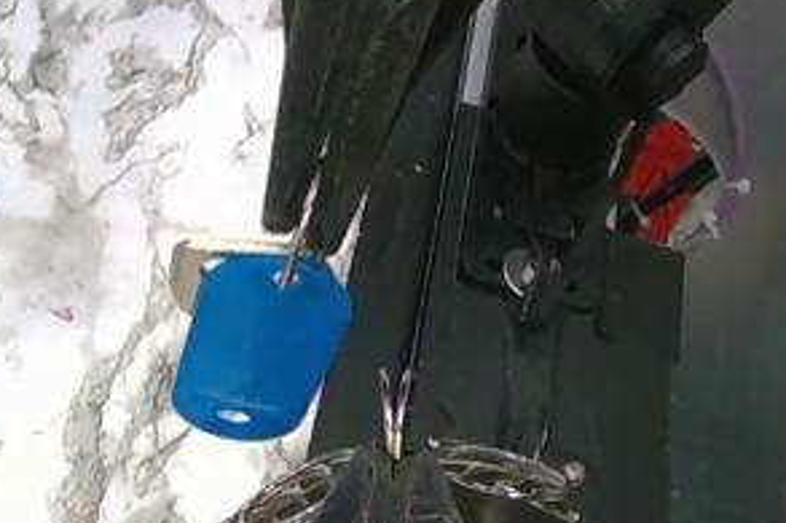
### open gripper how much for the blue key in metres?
0.021 m

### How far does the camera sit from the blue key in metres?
0.153 m

